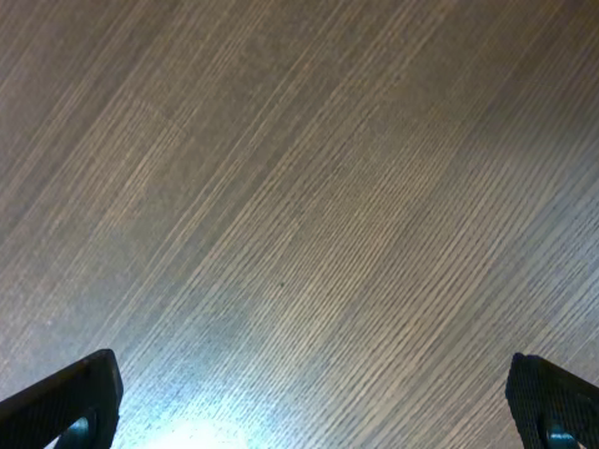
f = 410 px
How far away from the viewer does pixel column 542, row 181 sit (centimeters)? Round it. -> 21 centimeters from the camera.
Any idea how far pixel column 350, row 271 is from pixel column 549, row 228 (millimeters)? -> Roughly 110 millimeters.
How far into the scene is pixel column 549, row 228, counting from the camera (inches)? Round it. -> 8 inches, roughly.
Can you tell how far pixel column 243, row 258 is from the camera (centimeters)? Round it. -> The depth is 25 centimeters.
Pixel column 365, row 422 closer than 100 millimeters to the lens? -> No
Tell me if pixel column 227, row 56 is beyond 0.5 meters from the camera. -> No
